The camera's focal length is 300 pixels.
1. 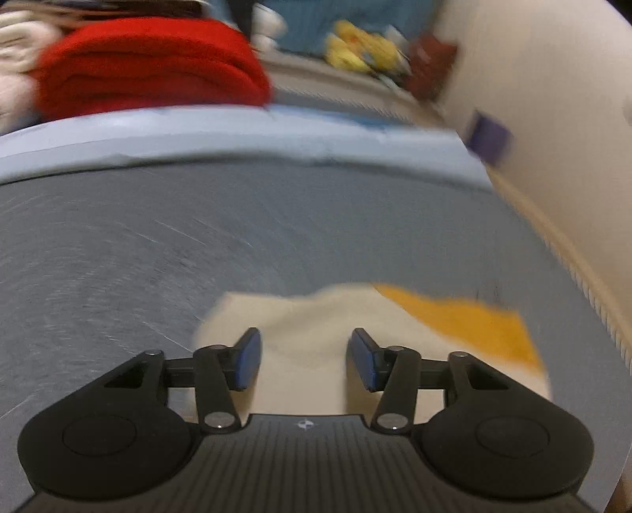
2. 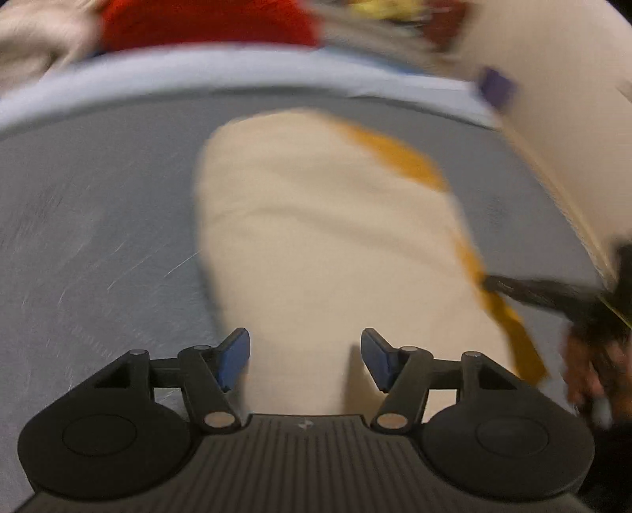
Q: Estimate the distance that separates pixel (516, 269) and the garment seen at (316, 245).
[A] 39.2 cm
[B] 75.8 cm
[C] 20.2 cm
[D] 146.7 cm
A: A
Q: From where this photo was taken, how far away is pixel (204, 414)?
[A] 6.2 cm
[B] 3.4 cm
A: A
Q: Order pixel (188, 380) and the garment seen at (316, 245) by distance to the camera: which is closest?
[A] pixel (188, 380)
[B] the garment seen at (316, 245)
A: A
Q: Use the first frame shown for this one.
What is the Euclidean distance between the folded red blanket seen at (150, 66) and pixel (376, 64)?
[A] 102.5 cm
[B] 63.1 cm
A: A
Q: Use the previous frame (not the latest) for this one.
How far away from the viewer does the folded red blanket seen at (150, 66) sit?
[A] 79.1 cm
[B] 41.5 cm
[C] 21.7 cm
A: B
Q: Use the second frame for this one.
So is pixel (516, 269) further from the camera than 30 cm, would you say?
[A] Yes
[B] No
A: A
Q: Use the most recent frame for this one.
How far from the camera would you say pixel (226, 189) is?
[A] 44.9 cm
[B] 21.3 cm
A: B
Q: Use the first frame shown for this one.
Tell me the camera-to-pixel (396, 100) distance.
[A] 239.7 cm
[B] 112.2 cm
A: B
